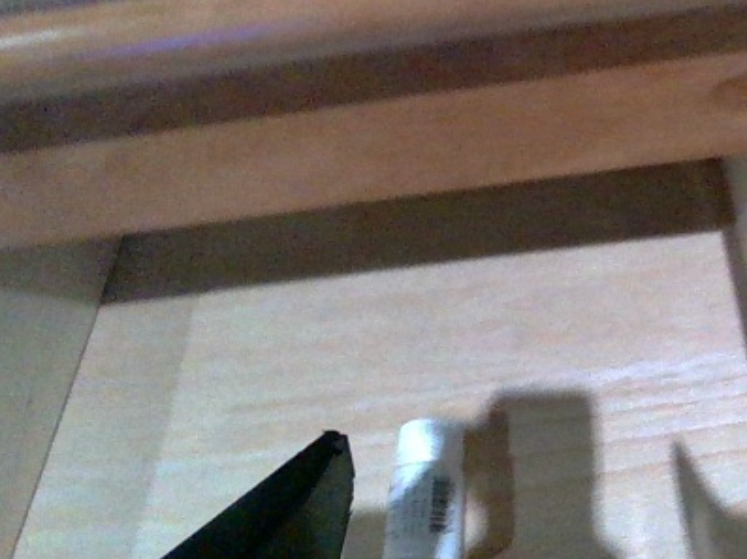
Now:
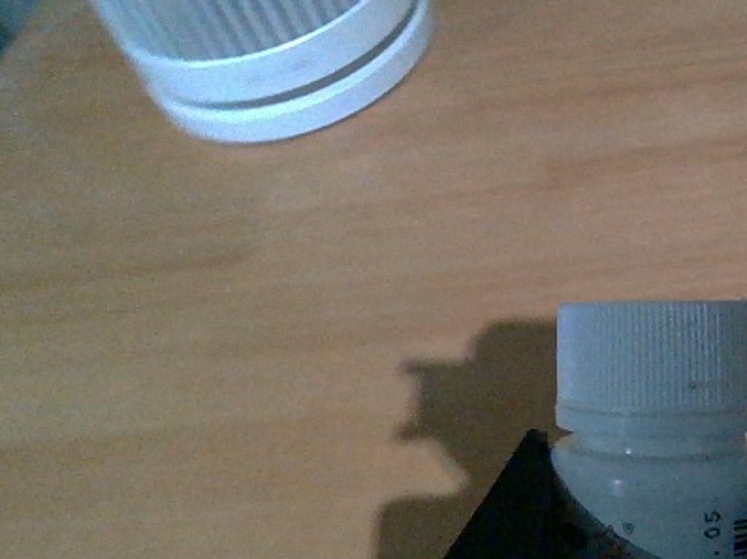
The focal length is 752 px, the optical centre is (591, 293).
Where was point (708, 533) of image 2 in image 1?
moved
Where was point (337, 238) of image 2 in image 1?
out of view
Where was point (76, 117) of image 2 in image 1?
out of view
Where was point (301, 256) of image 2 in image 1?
out of view
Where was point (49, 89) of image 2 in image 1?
out of view
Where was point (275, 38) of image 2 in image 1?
out of view
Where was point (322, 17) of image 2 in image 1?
out of view
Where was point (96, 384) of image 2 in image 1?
out of view
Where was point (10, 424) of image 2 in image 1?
out of view
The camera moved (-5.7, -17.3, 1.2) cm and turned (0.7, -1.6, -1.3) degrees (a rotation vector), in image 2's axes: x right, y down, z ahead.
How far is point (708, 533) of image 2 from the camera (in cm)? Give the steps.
Match in image 1: it moved, so can't triangulate
Estimated depth ≈ 8.3 cm
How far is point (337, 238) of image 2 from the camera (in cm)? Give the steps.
Match in image 1: out of view, so can't triangulate
Estimated depth ≈ 26.8 cm
